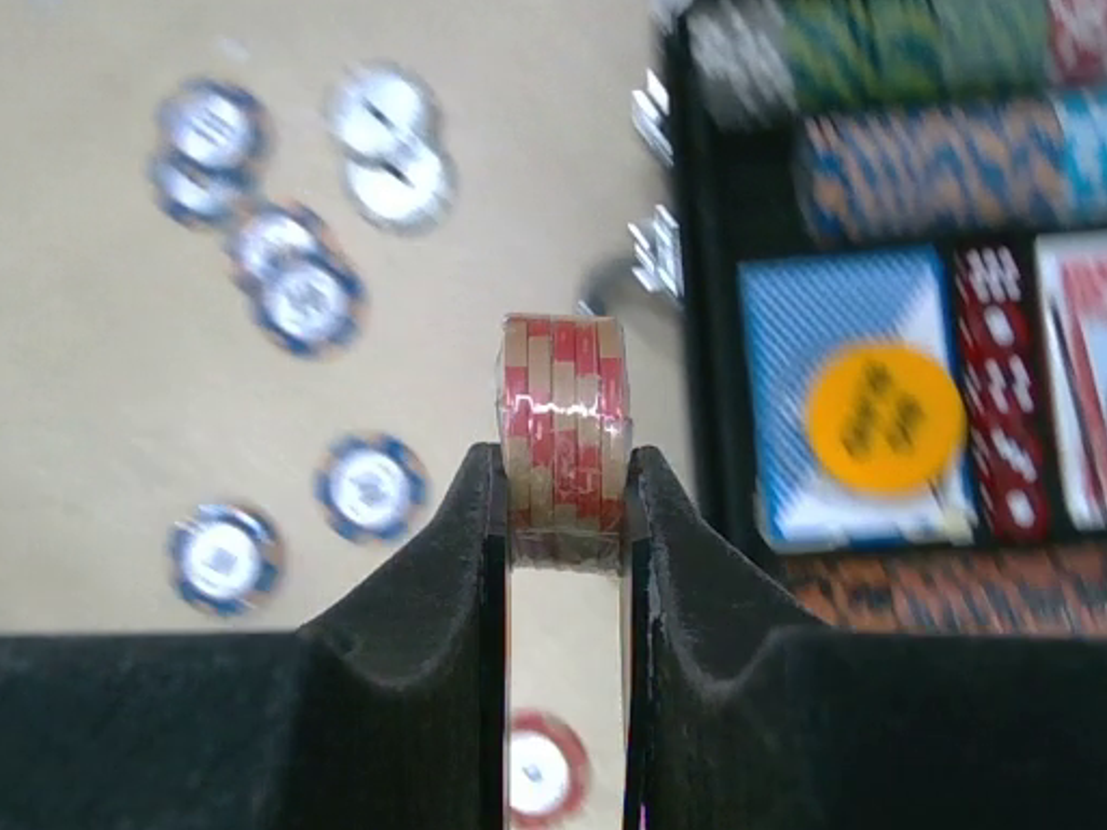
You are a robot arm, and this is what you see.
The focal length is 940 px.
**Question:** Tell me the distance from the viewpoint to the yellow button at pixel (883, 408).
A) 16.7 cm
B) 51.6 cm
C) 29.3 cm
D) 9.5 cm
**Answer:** C

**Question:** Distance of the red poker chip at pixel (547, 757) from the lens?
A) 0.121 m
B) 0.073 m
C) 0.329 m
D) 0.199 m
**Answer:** C

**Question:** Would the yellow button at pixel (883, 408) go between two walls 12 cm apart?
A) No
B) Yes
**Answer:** B

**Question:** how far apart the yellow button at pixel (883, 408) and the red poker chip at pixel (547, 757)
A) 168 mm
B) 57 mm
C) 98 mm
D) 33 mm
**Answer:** A

